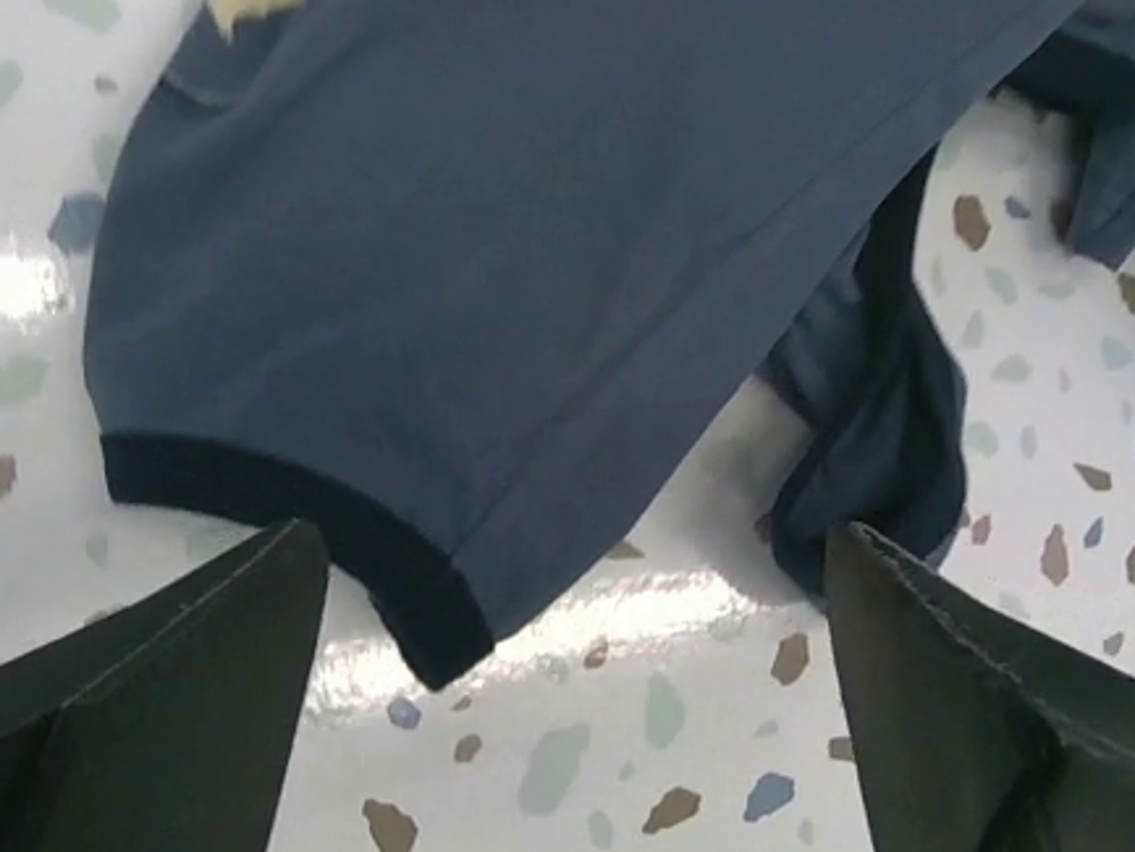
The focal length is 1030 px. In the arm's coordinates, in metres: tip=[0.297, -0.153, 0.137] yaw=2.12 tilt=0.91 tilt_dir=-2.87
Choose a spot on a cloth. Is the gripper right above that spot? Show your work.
Cloth: pixel (538, 137)
Where the gripper would land: (451, 490)
Error right in the image ~ 0.021 m
Error up in the image ~ 0.086 m
Image right, in the arm's axes = (cos(yaw), sin(yaw)) = (cos(2.12), sin(2.12)) = (-0.522, 0.853)
Image up, in the arm's axes = (-sin(yaw), cos(yaw)) = (-0.853, -0.522)
Move = error right * image right + error up * image up = 0.021 * (-0.522, 0.853) + 0.086 * (-0.853, -0.522) = (-0.084, -0.027) m
New position = tip + move = (0.297, -0.153) + (-0.084, -0.027) = (0.213, -0.180) m
Distance to move = sqrt((-0.084)**2 + (-0.027)**2) = 0.088 m
Lined up (within 0.02 m)? 0.088 >= 0.02, so no
